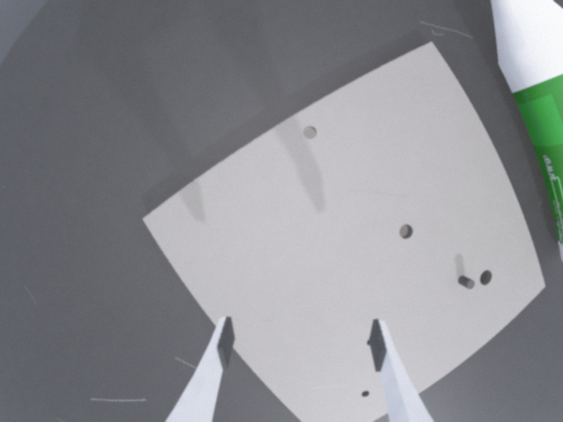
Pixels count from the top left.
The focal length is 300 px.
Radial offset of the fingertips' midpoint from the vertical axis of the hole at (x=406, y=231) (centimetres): 6
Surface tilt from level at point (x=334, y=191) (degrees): 0
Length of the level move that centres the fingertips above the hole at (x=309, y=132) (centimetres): 8
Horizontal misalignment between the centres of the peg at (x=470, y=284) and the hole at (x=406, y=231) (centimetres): 4
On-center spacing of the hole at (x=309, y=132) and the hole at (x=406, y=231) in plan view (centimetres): 6
